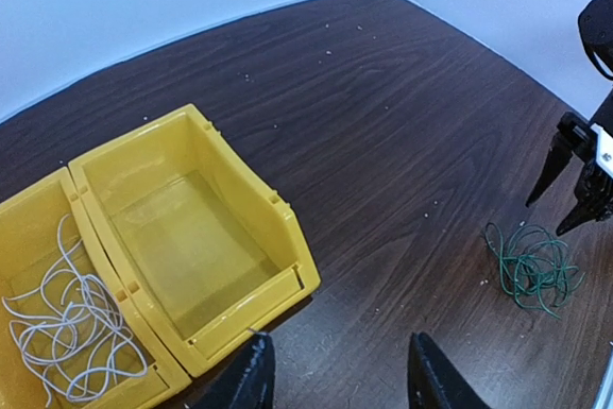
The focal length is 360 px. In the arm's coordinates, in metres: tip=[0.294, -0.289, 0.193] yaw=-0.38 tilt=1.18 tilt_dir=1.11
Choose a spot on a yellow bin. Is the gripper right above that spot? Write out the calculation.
Yellow bin: pixel (206, 249)
Spot straight below the gripper: (297, 400)
Error right in the picture ≈ -0.085 m
Error up in the picture ≈ 0.117 m
Picture right, in the arm's axes = (cos(yaw), sin(yaw)) = (cos(-0.38), sin(-0.38)) = (0.929, -0.371)
Picture up, in the arm's axes = (-sin(yaw), cos(yaw)) = (0.371, 0.929)
Move = error right × picture right + error up × picture up = -0.085 × (0.929, -0.371) + 0.117 × (0.371, 0.929) = (-0.036, 0.140) m
Target = tip + move = (0.294, -0.289) + (-0.036, 0.140) = (0.258, -0.149) m
Length of the move = √((-0.036)² + 0.140²) = 0.145 m
Lined up (within 0.02 m)? 0.145 ≥ 0.02, so no
